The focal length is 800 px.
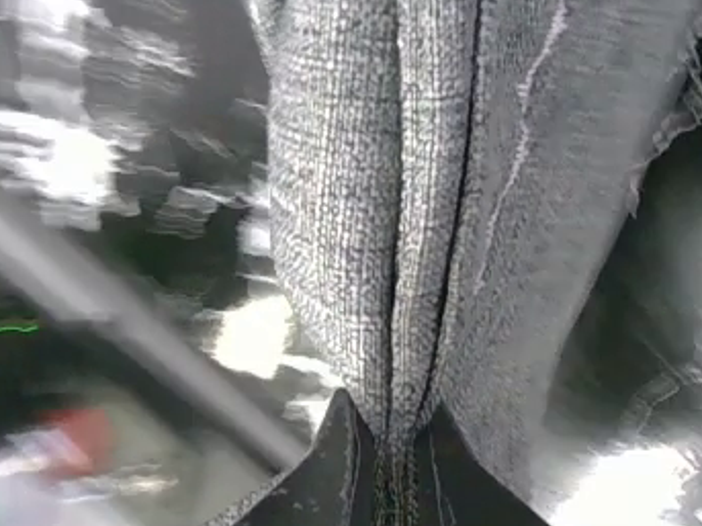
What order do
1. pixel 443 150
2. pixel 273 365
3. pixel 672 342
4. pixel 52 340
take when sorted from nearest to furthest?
pixel 443 150
pixel 672 342
pixel 273 365
pixel 52 340

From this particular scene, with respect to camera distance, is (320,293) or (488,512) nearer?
(488,512)

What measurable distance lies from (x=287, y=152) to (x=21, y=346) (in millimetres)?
286

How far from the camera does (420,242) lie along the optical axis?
4.43 inches

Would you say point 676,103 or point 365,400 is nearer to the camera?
point 365,400

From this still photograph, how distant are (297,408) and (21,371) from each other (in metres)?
0.140

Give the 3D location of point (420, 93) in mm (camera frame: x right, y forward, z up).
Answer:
(9, 105, 22)

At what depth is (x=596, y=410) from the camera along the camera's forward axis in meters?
0.213

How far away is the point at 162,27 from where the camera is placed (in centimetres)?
25.6

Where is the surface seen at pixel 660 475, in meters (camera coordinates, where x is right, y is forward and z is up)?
(0.084, 0.209, -0.058)

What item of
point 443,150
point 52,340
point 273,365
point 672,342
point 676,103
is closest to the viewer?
point 443,150

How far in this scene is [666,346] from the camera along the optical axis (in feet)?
0.630

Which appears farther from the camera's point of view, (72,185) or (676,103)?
(72,185)

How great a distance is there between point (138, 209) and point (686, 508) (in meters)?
0.213

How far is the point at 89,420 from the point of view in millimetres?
400

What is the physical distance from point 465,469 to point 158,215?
0.724 feet

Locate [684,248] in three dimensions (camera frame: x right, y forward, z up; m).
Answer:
(0.077, 0.180, 0.003)

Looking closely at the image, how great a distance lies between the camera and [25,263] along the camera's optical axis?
1.225 feet

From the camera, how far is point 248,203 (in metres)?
0.266

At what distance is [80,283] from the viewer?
13.92 inches

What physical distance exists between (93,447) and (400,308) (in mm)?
336

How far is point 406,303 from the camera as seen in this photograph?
0.116 m

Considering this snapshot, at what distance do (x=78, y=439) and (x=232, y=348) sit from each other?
0.155 meters
